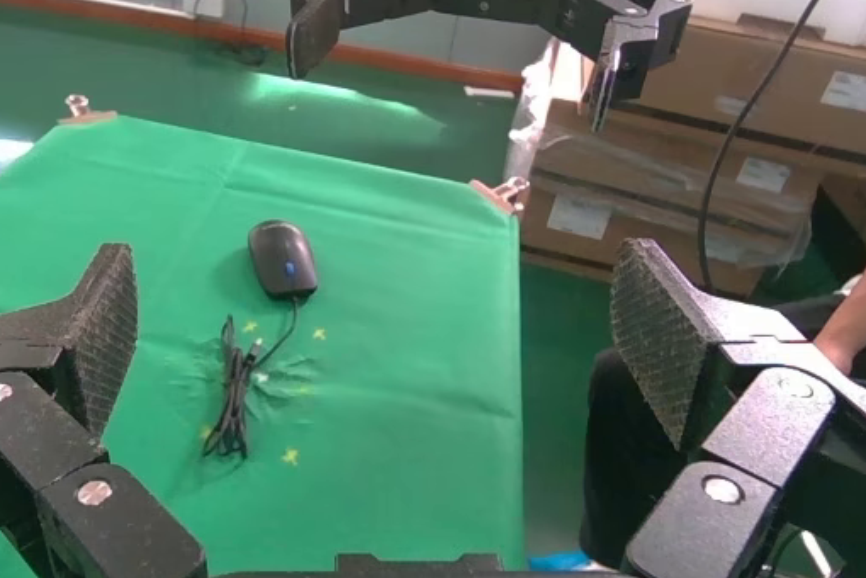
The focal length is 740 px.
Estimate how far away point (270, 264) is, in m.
0.707
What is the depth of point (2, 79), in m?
2.674
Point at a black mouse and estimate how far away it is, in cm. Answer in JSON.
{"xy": [282, 259], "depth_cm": 70.7}
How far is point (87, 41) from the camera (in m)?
3.006
